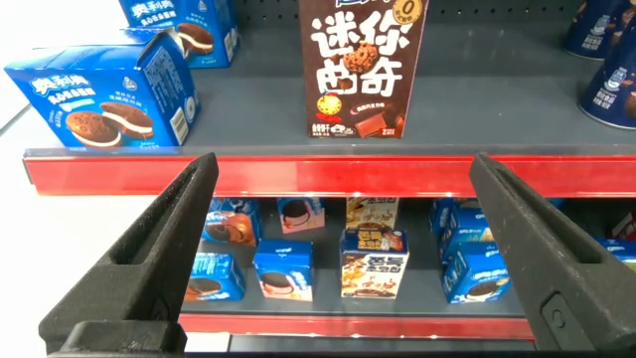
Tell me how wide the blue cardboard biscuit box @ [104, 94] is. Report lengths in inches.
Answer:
Something like 3.4 in.
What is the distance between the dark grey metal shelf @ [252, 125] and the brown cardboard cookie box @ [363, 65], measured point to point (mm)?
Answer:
Somewhere around 127 mm.
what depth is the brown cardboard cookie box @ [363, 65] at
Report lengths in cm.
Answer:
Maybe 25.8 cm.
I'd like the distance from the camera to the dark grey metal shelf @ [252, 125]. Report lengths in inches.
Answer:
It's 12.8 in away.
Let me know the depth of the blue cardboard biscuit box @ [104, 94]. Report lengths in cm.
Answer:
Its depth is about 25.6 cm.
